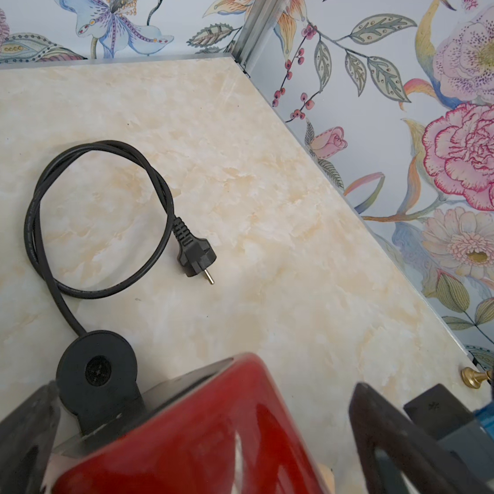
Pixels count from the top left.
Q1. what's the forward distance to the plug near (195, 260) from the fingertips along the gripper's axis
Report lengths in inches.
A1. 7.8 inches.

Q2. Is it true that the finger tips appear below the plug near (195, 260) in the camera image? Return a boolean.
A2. True.

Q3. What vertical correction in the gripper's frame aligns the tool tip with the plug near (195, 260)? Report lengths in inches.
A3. Down 2.8 inches.

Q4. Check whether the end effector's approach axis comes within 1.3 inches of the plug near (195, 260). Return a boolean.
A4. False

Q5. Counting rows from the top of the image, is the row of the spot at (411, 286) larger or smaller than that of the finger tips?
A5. Smaller.

